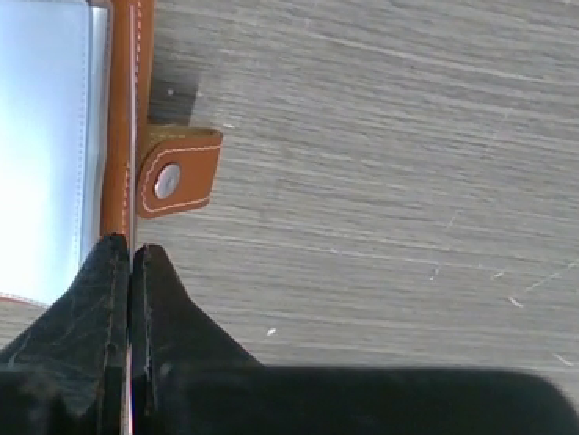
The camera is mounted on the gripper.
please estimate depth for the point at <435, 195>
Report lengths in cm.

The depth is 24.5 cm.

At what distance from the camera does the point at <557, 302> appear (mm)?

294 mm or so.

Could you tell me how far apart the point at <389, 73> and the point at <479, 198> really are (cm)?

Straight line: 6.3 cm.

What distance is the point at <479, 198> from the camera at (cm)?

25.1 cm, roughly.

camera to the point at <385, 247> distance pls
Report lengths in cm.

Estimated at 25.3 cm.

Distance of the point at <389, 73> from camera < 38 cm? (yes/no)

yes

